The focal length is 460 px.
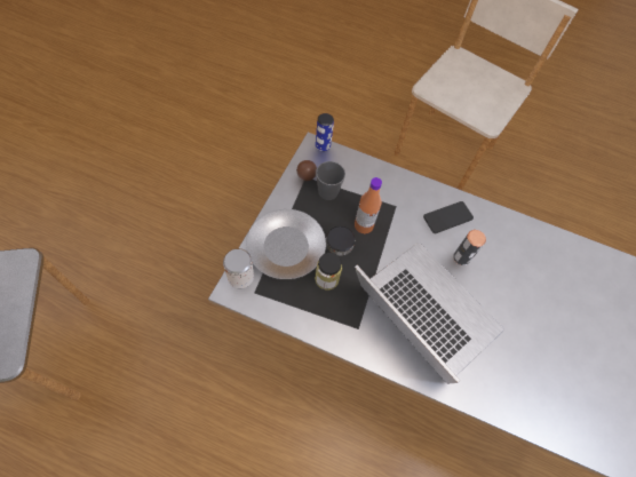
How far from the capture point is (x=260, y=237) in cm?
136.6

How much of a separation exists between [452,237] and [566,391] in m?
0.518

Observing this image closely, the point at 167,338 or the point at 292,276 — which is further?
the point at 167,338

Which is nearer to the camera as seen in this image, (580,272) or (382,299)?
(382,299)

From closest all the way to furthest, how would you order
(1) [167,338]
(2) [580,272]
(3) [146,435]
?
(2) [580,272]
(3) [146,435]
(1) [167,338]

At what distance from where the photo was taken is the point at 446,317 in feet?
4.188

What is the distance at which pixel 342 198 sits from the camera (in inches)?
57.42

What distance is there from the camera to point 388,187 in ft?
4.894

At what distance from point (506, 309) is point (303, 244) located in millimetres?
615

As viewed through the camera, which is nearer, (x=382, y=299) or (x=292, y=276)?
(x=382, y=299)

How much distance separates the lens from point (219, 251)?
2122 millimetres

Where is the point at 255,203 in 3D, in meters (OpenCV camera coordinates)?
(-0.305, -0.174, 2.255)

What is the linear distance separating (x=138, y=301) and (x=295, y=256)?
97.1 cm

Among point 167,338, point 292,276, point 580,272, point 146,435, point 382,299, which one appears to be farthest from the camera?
point 167,338

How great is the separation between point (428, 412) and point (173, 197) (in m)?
1.503

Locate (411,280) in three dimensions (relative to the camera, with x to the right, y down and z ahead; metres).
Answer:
(0.269, 0.122, 1.324)

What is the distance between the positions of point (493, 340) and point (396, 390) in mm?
723

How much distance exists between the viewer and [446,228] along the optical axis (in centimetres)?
142.1

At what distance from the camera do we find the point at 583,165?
2.493 m

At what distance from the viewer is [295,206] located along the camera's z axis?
1.434 m

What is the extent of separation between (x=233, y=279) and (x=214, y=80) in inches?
69.10

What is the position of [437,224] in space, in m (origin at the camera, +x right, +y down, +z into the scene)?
(0.373, -0.043, 1.425)

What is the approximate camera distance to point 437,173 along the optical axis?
2407mm
